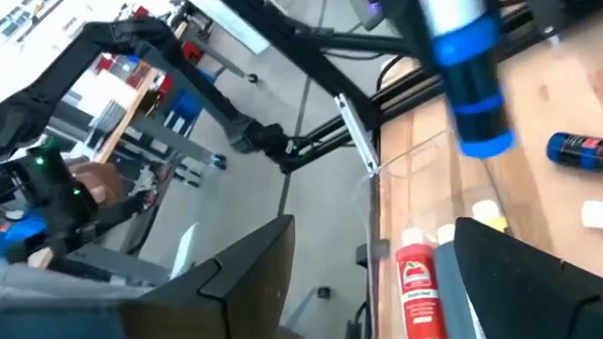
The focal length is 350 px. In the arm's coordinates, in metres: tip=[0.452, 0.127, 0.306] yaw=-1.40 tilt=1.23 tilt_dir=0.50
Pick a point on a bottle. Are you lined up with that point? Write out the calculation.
Bottle: at (597, 154)
Going straight down, the gripper lands: below the picture
Offset right in the picture ≈ 0.076 m
Offset up in the picture ≈ 0.189 m
Picture right, in the arm's axes = (cos(yaw), sin(yaw)) = (cos(-1.40), sin(-1.40)) = (0.170, -0.985)
Picture up, in the arm's axes = (-sin(yaw), cos(yaw)) = (0.985, 0.170)
Move = offset right · picture right + offset up · picture up = 0.076 · (0.170, -0.985) + 0.189 · (0.985, 0.170) = (0.199, -0.043) m
Target = tip + move = (0.452, 0.127) + (0.199, -0.043) = (0.651, 0.084) m
Length of the move = √(0.199² + (-0.043)²) = 0.204 m
Lined up (within 0.02 m)? 0.204 ≥ 0.02, so no
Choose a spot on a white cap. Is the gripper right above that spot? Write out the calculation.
White cap: at (597, 210)
Going straight down, the gripper lands: below the picture
Offset right in the picture ≈ 0.050 m
Offset up in the picture ≈ 0.133 m
Picture right, in the arm's axes = (cos(yaw), sin(yaw)) = (cos(-1.40), sin(-1.40)) = (0.170, -0.985)
Picture up, in the arm's axes = (-sin(yaw), cos(yaw)) = (0.985, 0.170)
Move = offset right · picture right + offset up · picture up = 0.050 · (0.170, -0.985) + 0.133 · (0.985, 0.170) = (0.140, -0.027) m
Target = tip + move = (0.452, 0.127) + (0.140, -0.027) = (0.592, 0.100) m
Length of the move = √(0.140² + (-0.027)²) = 0.143 m
Lined up (within 0.02 m)? 0.143 ≥ 0.02, so no
